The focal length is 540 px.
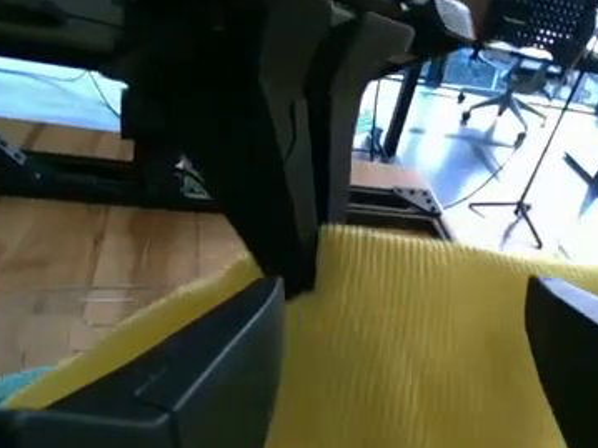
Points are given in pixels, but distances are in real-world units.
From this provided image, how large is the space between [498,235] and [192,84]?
2620 millimetres

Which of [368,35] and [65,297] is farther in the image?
[65,297]

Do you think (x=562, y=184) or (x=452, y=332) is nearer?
(x=452, y=332)

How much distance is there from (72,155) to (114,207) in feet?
0.322

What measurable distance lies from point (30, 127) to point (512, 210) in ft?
8.283

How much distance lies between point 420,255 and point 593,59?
9.695 feet

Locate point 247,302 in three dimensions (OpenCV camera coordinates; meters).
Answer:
(-0.008, 0.013, 0.093)

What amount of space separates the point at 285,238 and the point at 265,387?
53 millimetres

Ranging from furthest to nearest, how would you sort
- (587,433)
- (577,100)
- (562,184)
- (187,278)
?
(577,100), (562,184), (187,278), (587,433)

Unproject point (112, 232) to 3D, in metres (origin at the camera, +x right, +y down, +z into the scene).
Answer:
(-0.204, 0.009, 0.625)

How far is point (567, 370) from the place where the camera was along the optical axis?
0.084 metres

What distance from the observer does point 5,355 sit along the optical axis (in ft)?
1.551

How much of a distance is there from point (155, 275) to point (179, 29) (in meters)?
0.483

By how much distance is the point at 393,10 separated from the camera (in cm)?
17.6

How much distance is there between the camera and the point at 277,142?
0.132m

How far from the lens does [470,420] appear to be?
135 mm

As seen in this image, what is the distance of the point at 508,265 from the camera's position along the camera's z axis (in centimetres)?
14.0

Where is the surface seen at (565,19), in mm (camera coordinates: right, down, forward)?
(1175, -904, 2226)

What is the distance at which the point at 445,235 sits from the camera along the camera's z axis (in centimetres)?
72.5

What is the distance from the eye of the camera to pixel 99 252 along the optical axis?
1.955 feet

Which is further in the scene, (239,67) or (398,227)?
(398,227)

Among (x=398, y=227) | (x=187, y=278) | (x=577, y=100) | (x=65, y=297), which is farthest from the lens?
(x=577, y=100)

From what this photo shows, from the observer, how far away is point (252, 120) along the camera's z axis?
0.440 feet
